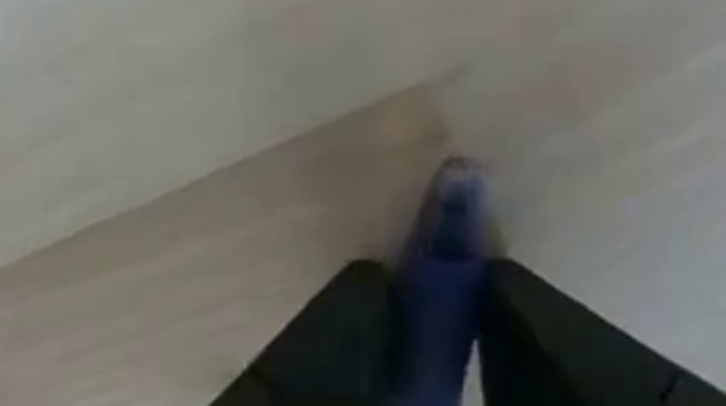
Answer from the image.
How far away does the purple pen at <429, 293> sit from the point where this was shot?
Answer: 0.101 m from the camera.
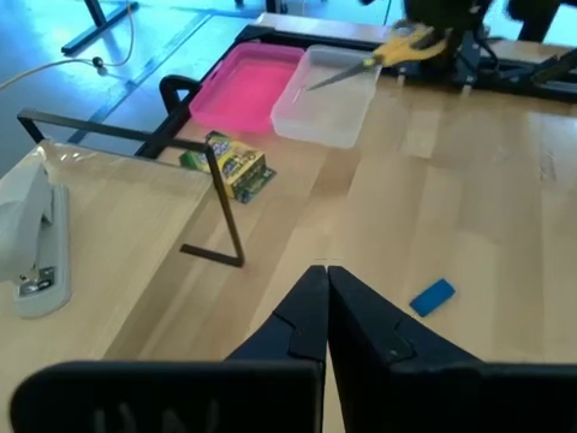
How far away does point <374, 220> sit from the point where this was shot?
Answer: 0.482 m from the camera.
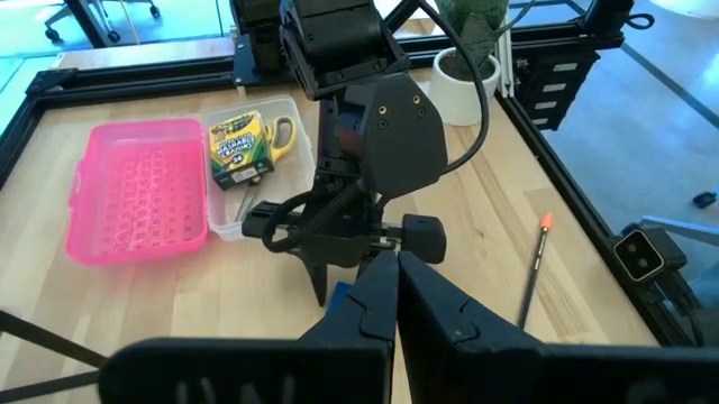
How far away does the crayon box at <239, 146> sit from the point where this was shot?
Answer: 0.468 m from the camera.
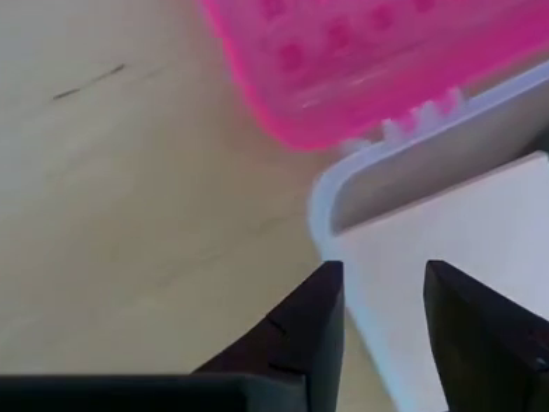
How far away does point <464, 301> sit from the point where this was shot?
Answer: 0.076 m from the camera.
